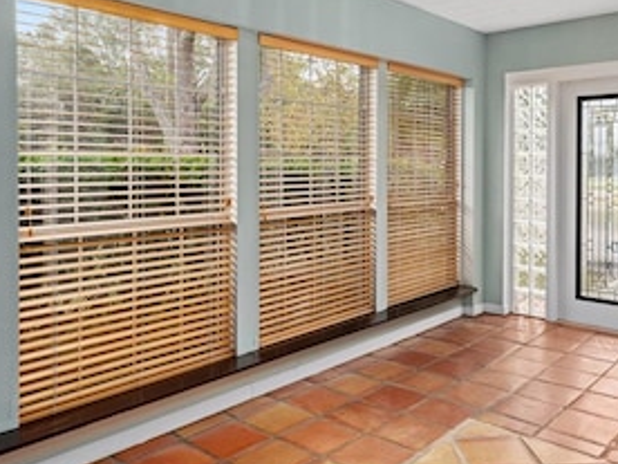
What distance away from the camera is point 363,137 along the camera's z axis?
425 cm

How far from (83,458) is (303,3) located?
103 inches

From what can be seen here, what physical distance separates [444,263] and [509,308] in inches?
28.7

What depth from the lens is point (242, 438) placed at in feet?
10.2

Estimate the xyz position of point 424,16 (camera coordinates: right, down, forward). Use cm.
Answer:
(89, -165, 448)

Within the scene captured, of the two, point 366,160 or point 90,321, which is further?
point 366,160

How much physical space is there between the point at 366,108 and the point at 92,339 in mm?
2340

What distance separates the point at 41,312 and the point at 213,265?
912mm

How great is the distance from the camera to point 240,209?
340 cm

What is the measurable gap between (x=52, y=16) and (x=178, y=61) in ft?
2.11

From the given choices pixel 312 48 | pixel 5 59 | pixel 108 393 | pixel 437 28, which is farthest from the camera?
pixel 437 28

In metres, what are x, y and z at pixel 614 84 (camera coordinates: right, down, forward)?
(2.40, -1.16, 4.55)

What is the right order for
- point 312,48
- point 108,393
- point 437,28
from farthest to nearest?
point 437,28 > point 312,48 > point 108,393

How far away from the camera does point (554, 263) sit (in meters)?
5.01

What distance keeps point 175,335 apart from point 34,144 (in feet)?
3.84

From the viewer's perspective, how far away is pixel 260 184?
3.54 m

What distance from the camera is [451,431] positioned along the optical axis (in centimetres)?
311

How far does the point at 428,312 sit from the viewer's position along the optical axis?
480cm

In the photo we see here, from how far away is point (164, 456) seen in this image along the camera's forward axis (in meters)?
2.96

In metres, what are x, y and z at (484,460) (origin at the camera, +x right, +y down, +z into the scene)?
(0.79, 1.00, 2.81)

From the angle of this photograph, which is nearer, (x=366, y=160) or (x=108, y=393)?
(x=108, y=393)

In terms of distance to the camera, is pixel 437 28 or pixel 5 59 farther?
pixel 437 28

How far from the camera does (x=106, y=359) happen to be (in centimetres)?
295
